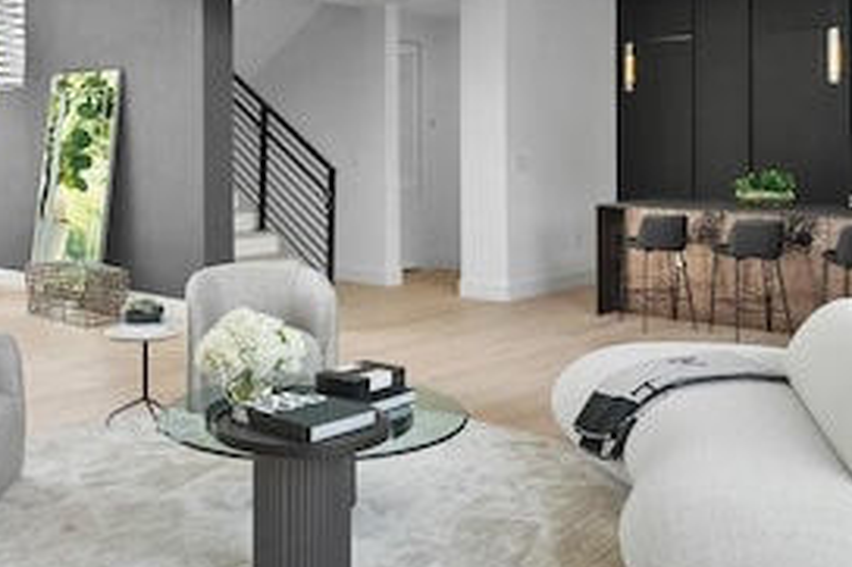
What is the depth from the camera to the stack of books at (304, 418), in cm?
330.1
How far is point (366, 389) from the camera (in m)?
3.839
